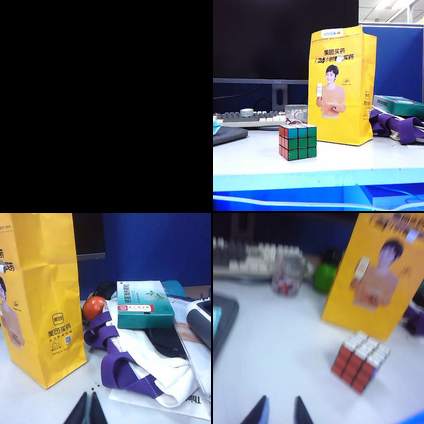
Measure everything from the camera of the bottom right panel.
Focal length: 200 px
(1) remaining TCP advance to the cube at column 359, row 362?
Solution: approximately 15.5 cm
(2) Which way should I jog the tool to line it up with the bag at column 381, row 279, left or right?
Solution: right
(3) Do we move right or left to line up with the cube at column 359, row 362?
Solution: right
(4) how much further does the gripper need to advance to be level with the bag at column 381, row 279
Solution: approximately 30.1 cm
